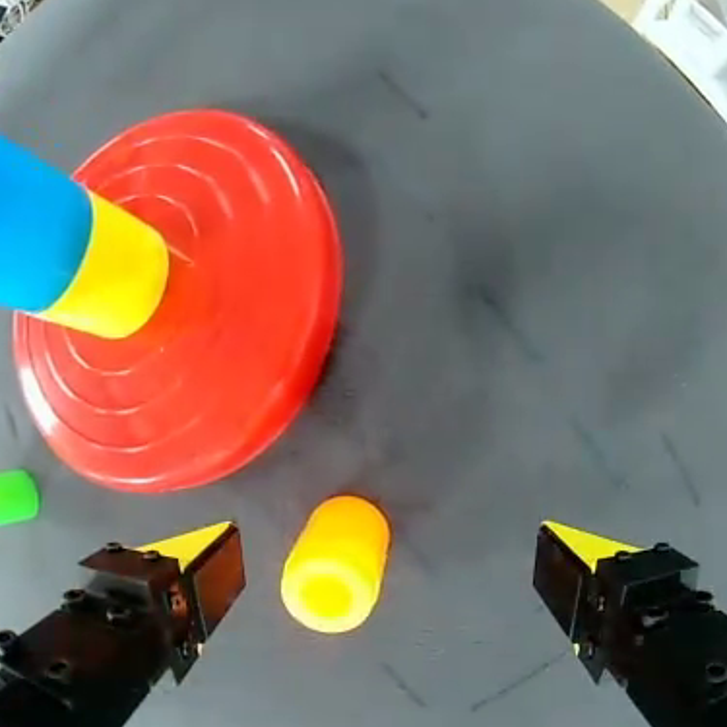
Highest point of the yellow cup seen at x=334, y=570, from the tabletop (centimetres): 5
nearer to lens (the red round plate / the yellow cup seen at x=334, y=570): yellow cup
